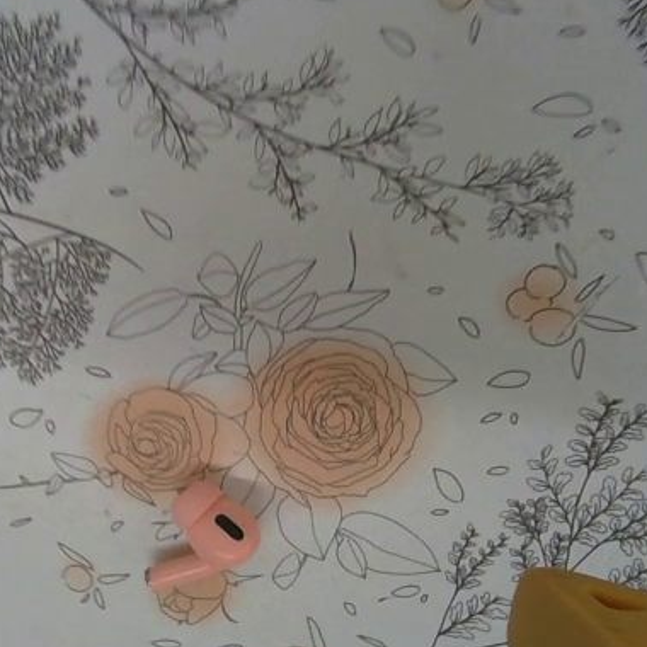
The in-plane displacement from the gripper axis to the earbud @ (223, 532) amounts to 0.003 m left and 0.028 m down.
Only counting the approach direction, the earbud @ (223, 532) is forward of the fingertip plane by 0.049 m.
